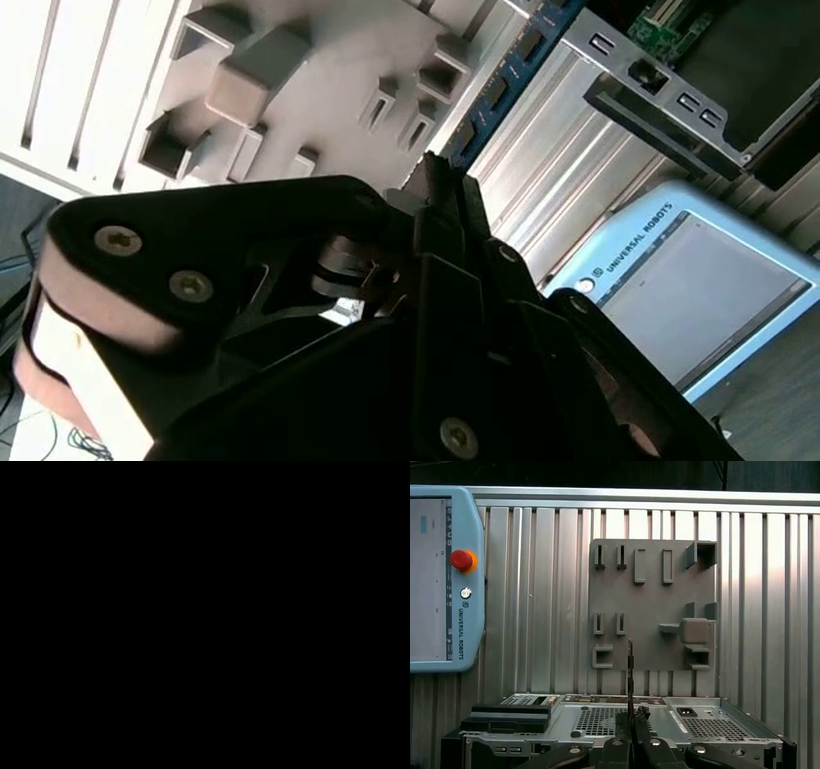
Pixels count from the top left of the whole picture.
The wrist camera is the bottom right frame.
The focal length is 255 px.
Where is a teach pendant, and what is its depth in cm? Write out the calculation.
Pixel: (442, 576)
Opposite edges: (447, 487), (447, 671)
Apparent span = 671 - 487 = 184 px
Real span: about 28.8 cm
Depth = focal length * real span / apparent span = 255 * 28.8 / 184 = 39.9 cm
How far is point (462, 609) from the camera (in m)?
0.391
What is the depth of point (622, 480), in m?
1.230
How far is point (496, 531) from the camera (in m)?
0.426
